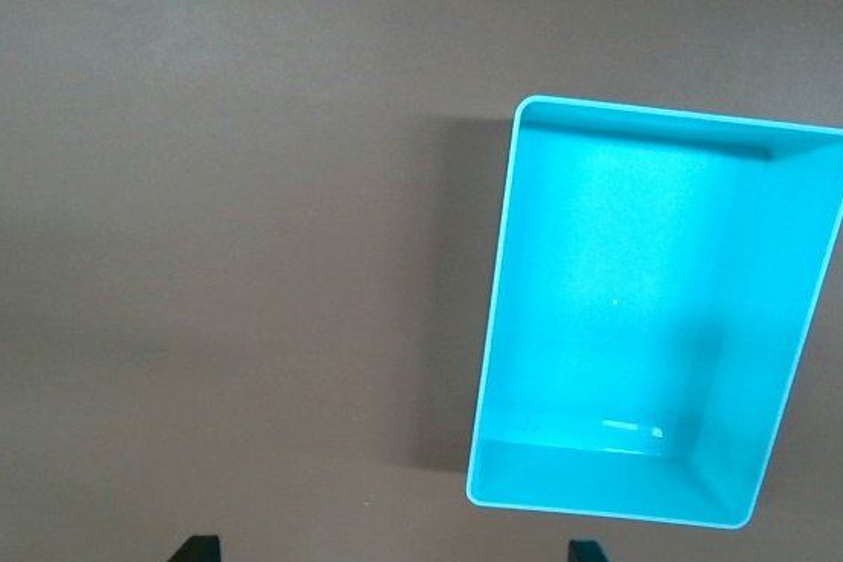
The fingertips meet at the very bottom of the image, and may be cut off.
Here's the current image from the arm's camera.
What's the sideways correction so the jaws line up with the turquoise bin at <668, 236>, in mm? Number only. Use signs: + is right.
217

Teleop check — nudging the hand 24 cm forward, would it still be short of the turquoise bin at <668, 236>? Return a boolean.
true

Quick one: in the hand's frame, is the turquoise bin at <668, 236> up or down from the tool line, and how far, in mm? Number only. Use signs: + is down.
-107

